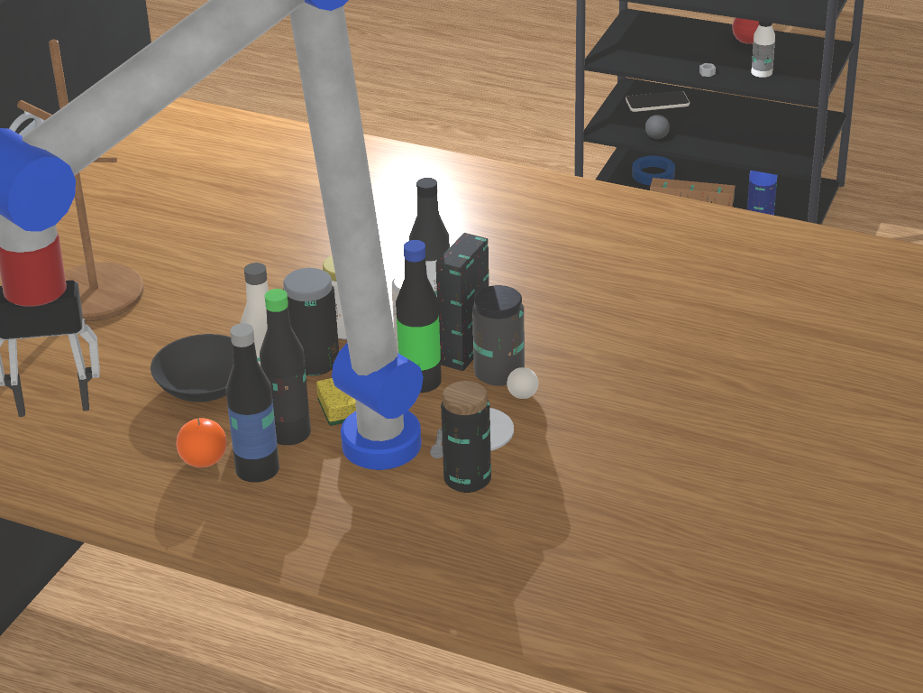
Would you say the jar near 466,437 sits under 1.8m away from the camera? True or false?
False.
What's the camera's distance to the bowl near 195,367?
2.77m.
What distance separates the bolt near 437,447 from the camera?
2.58m.
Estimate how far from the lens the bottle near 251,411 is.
2.49m.
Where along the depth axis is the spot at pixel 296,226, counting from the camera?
3.10m.
